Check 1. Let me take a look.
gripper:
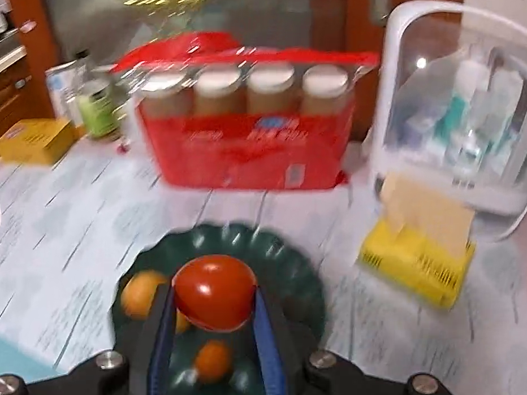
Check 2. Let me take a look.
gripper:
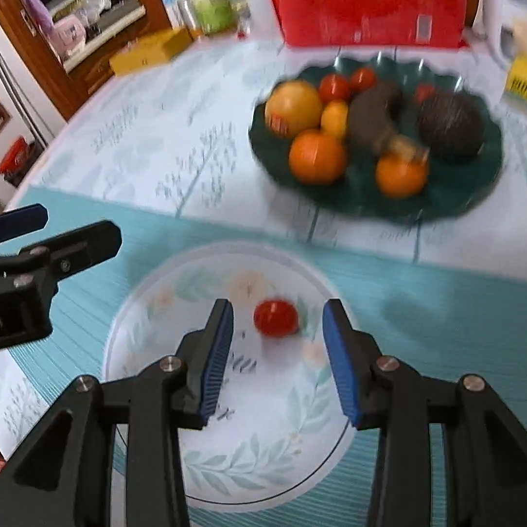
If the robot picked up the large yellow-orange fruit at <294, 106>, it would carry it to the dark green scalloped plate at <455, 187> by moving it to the right in the frame.
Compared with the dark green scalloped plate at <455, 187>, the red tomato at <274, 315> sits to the left in the photo.
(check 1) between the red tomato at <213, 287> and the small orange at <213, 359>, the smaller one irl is the red tomato.
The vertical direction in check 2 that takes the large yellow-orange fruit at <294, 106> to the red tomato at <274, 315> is down.
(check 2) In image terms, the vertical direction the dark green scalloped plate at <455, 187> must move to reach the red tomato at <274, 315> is down.
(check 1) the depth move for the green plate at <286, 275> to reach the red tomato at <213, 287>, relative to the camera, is closer
